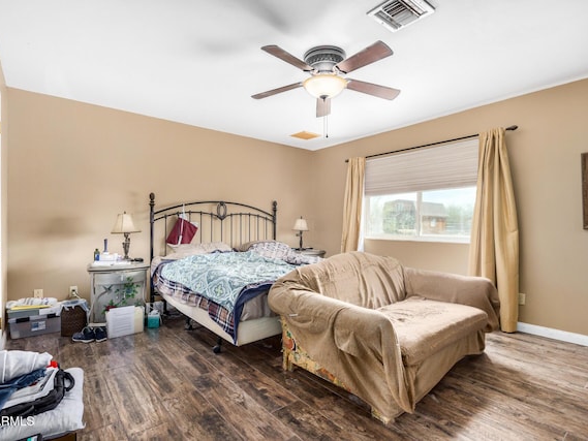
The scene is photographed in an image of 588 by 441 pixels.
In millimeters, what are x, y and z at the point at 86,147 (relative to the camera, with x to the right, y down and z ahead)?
(-2479, -874, 3793)

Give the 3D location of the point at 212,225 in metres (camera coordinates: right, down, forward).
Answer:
(-1.22, 0.08, 4.77)

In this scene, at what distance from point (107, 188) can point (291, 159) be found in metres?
3.07

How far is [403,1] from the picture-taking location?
205 cm

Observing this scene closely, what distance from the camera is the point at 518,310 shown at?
3.56 m

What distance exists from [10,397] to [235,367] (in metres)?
1.45

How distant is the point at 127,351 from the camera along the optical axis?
9.45ft

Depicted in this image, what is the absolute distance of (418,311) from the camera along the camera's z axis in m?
2.58

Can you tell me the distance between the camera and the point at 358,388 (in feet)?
6.45

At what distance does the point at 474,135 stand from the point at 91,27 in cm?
402

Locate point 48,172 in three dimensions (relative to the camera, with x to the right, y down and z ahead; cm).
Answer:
(-276, -53, 357)

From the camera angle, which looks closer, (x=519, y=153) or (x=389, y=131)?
(x=519, y=153)

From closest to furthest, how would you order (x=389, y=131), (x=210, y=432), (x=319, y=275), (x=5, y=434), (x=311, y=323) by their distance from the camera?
(x=5, y=434)
(x=210, y=432)
(x=311, y=323)
(x=319, y=275)
(x=389, y=131)

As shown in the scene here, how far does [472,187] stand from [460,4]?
2.39m

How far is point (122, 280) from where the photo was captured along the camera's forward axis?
350 cm

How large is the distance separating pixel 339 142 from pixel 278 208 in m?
1.58

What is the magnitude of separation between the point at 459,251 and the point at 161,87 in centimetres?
397

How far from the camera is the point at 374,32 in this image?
2402 mm

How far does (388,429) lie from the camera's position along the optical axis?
1833 millimetres

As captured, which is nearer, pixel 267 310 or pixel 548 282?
pixel 267 310

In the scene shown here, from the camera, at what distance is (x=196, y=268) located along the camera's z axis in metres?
3.32

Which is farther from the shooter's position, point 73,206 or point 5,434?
point 73,206

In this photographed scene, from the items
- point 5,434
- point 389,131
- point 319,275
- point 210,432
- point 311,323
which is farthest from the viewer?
point 389,131
